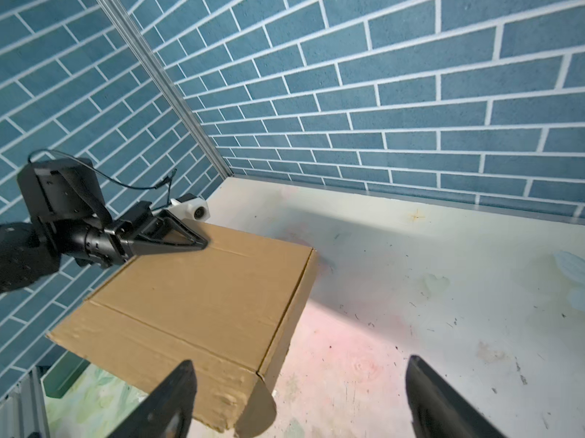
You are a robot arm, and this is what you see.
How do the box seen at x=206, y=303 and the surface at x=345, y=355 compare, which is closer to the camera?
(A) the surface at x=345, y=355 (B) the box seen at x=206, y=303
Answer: B
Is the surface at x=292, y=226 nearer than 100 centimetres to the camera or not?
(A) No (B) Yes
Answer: B
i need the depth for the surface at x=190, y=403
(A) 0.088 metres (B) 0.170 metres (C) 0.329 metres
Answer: A
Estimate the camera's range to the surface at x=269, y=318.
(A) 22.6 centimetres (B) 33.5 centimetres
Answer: A
